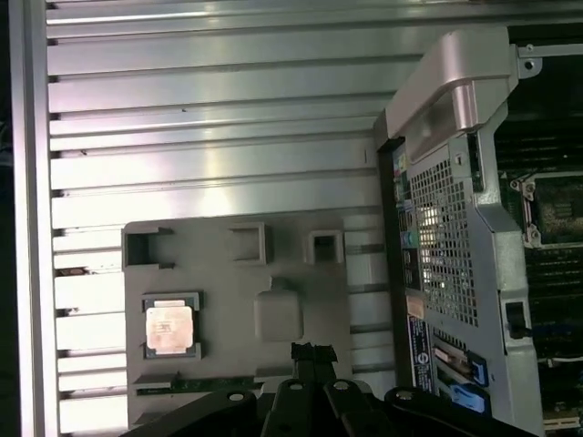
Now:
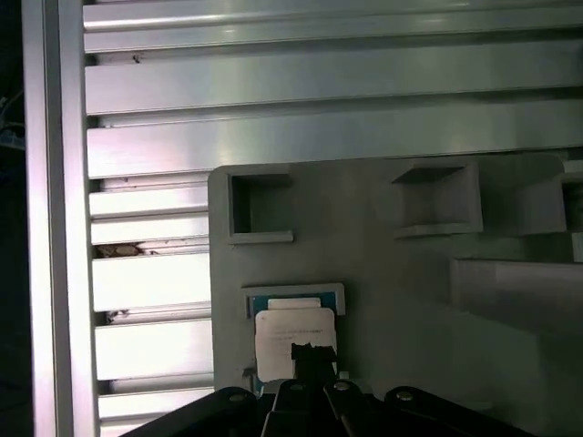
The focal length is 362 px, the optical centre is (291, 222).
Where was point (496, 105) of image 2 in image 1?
[305, 181]
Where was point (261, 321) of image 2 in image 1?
[150, 314]
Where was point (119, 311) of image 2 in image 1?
[72, 309]
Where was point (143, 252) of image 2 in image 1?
[87, 272]
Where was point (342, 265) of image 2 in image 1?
[203, 281]
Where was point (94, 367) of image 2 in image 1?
[55, 342]
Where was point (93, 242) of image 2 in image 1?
[55, 267]
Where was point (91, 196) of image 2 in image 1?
[54, 239]
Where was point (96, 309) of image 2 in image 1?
[57, 307]
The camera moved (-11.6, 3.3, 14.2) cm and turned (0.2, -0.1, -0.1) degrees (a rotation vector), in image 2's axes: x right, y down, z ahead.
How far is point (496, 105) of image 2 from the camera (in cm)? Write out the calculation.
Same point in image 1: (305, 181)
Lens distortion: small
Without the rotation = (305, 181) rotated by (-0.2, 0.1, 0.1) degrees = (306, 182)
Parallax in x = 306 - 496 = -190 px
Pixels from centre = 306 - 291 = 15 px
Depth = (focal length · move right - pixels from centre · move ahead) / parallax = (362 · (-11.6) - 15 · 14.2) / (-190) = (-4199.2 - 213) / (-190) = -4412.2 / (-190) = 23.2 cm
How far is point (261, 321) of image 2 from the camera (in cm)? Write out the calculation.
Same point in image 1: (150, 314)
Lens distortion: small
Without the rotation = (150, 314) rotated by (-0.2, 0.1, 0.1) degrees = (150, 315)
Parallax in x = 150 - 261 = -111 px
Pixels from centre = 150 - 291 = -141 px
Depth = (focal length · move right - pixels from centre · move ahead) / parallax = (362 · (-11.6) - (-141) · 14.2) / (-111) = (-4199.2 - (-2002.2)) / (-111) = -2197 / (-111) = 19.8 cm
